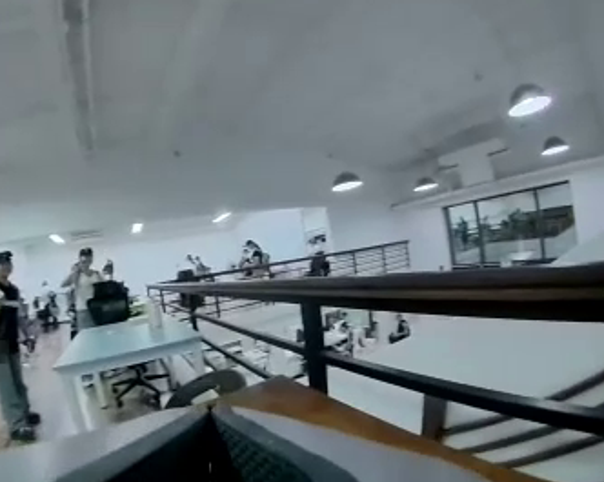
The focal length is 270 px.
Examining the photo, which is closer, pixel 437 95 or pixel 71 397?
pixel 71 397

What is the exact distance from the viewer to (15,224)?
8.825 feet

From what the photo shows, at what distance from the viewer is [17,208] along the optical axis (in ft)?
8.934

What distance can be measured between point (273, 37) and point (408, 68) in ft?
6.953

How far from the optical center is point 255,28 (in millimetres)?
2670

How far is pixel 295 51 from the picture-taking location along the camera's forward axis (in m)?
3.205

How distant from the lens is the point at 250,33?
2721 mm

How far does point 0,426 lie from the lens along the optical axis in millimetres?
1142

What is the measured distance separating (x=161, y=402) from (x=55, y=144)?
3892mm

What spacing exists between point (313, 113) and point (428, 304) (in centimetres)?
468.8

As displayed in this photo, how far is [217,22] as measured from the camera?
2445 mm

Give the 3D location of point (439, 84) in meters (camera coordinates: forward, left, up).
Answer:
(4.297, -2.333, 2.506)

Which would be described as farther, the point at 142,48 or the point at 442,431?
the point at 142,48

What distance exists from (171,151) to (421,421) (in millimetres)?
4823

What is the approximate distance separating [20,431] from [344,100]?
230.22 inches

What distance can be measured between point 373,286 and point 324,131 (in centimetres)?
499.8

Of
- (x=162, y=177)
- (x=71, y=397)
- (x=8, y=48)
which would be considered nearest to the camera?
(x=71, y=397)

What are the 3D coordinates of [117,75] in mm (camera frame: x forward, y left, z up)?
(2526, 2005, 2052)

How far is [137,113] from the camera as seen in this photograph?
333.9cm

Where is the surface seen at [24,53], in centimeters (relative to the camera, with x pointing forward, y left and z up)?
(150.3, 241.6, 194.8)

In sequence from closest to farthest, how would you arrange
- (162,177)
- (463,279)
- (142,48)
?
(463,279)
(142,48)
(162,177)

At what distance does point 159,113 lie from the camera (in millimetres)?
3489

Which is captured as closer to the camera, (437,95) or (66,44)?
(66,44)
